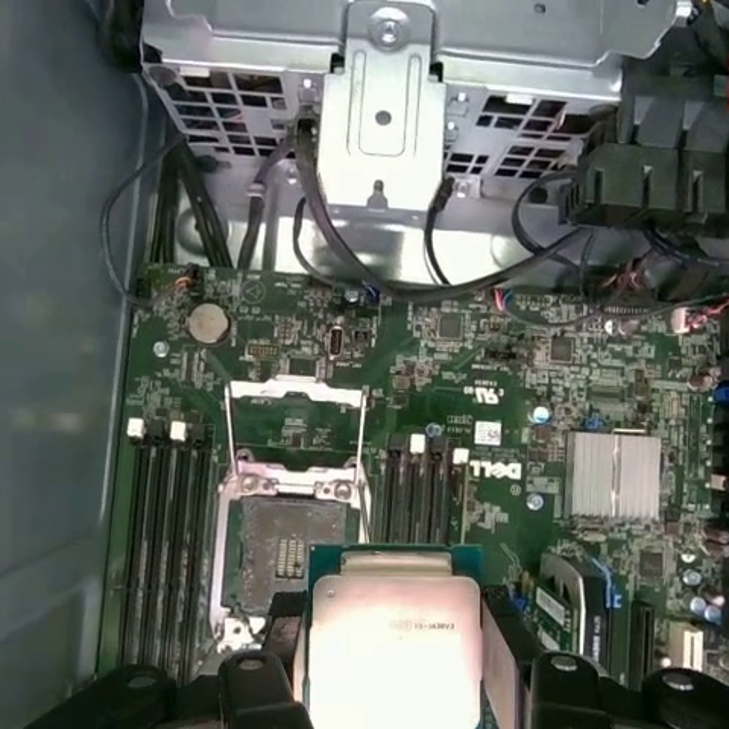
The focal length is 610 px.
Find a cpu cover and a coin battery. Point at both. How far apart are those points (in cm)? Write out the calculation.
Cpu cover: at (274, 389), depth ~ 30.4 cm
Coin battery: at (204, 321), depth ~ 30.2 cm
Difference in the image plane ~ 4.9 cm
Depth difference = 30.4 - 30.2 = 0.2 cm
Straight-line distance = sqrt(difference in the image plane**2 + depth difference**2) = sqrt(4.9**2 + 0.2**2) = 4.9 cm
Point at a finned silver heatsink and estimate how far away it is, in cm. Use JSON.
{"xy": [614, 476], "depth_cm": 29.8}
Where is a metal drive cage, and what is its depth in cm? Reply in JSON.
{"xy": [385, 91], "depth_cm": 23.5}
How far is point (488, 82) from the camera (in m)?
0.239
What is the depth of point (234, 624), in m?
0.291
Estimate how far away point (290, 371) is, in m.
0.307
